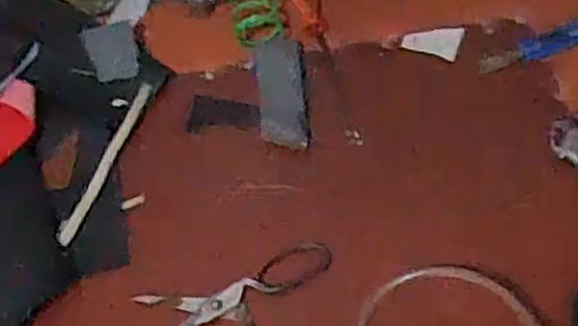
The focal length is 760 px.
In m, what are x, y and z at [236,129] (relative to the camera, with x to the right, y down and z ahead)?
(-0.058, -0.037, 0.834)

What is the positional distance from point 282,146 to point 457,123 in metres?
0.19

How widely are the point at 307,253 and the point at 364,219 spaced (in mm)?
73

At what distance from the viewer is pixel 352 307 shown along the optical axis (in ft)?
2.31

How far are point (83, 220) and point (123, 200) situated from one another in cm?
4.4

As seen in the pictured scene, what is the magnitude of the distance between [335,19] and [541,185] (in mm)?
316

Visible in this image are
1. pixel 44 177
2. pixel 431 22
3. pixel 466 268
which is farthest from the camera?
pixel 431 22

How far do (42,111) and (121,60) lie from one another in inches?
4.09

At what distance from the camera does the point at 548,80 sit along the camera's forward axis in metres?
0.85

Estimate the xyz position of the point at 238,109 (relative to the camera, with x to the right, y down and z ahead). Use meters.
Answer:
(-0.056, -0.059, 0.850)

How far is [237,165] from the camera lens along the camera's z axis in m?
0.80

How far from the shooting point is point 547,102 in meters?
0.86

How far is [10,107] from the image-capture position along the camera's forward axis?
815 mm

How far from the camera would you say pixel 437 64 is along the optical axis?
34.00 inches

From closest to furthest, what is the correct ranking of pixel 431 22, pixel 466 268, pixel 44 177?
pixel 466 268, pixel 44 177, pixel 431 22

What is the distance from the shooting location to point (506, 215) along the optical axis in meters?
0.77

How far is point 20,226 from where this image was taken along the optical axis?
2.516 ft

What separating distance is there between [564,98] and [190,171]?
429 millimetres

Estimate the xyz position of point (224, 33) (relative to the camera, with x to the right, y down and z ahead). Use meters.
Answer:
(-0.075, -0.151, 0.891)

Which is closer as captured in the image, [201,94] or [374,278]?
[374,278]

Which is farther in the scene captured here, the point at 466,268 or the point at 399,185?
the point at 399,185

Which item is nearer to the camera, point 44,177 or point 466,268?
point 466,268

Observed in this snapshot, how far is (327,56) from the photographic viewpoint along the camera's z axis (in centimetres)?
87.0
